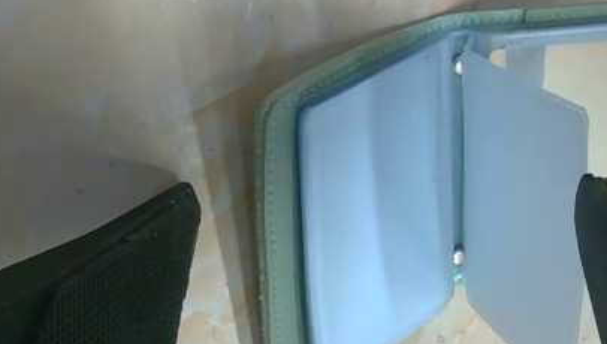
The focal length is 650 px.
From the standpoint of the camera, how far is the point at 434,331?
9.61 inches

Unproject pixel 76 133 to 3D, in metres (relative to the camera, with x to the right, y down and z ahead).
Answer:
(-0.045, -0.008, 0.138)

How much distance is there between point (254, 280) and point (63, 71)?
78 mm

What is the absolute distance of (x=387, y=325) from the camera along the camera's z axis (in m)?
0.210

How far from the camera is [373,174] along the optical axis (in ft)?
0.589

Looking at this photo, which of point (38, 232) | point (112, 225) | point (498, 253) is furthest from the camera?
point (498, 253)

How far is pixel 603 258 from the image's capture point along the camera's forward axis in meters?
0.122

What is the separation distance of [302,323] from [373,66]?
7.7 centimetres

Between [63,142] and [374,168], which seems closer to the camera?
[63,142]

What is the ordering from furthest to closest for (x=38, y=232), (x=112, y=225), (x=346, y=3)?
1. (x=346, y=3)
2. (x=38, y=232)
3. (x=112, y=225)

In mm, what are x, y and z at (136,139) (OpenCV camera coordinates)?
(-35, -7, 146)

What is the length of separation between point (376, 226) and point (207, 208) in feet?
0.167

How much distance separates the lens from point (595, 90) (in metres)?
0.194

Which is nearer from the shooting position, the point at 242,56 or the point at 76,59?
the point at 76,59

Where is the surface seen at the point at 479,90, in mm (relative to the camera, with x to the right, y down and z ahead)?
(51, -24, 183)

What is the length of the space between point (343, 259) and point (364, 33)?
0.063 metres

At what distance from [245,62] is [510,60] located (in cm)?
8.1

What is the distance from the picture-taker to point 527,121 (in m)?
0.169

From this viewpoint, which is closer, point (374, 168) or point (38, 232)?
point (38, 232)

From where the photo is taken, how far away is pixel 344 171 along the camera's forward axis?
0.173 metres

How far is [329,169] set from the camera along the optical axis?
0.169 meters

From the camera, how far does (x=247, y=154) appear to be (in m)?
0.165

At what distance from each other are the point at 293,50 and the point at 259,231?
0.157 ft
